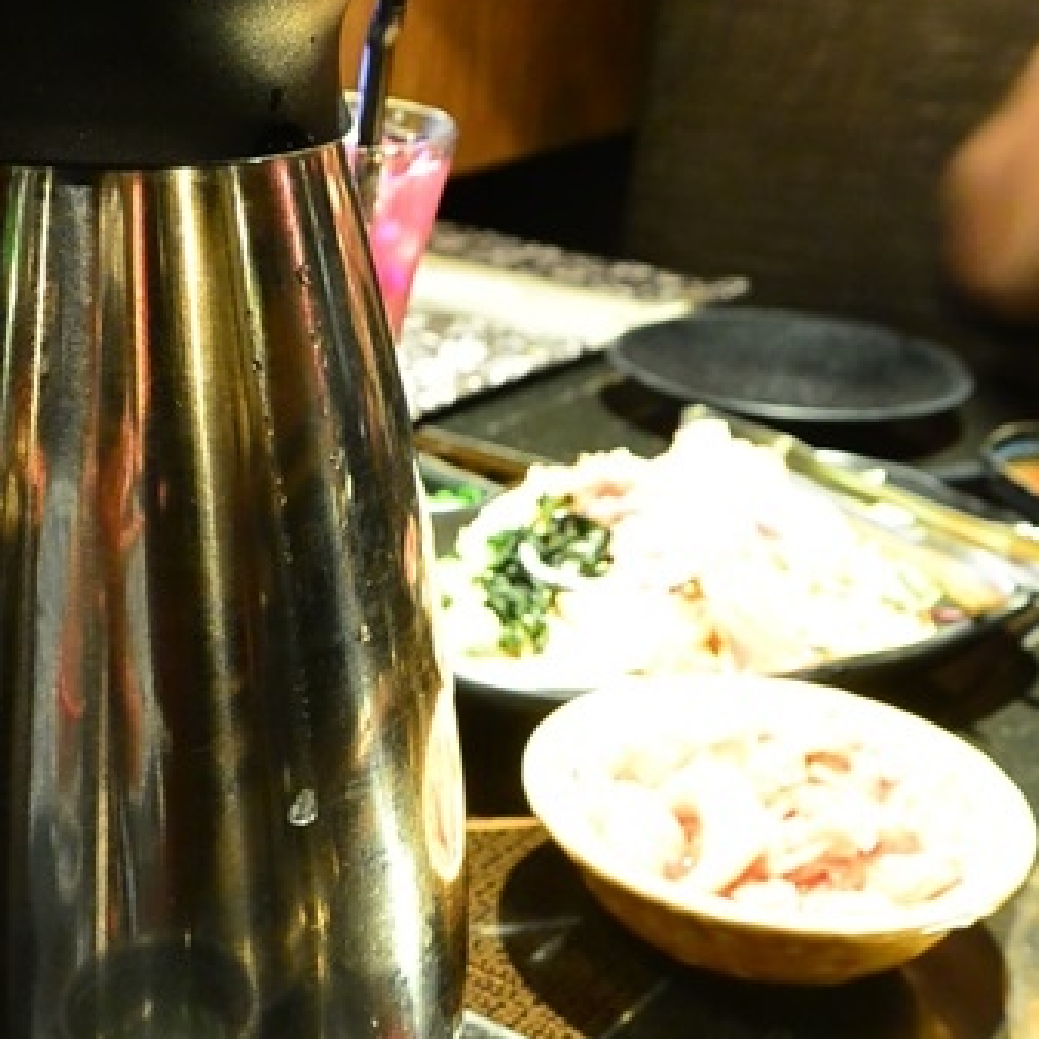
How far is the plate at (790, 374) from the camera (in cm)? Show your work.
Endpoints: (612, 345), (969, 400)
Physical size ≈ 16.9 cm
Size in pixels = √((969 − 612)² + (400 − 345)²) = 361 px
Focal length ≈ 1850 px
Depth = focal length × physical size ÷ size in pixels = 1850 × 16.9 ÷ 361 = 86.6 cm
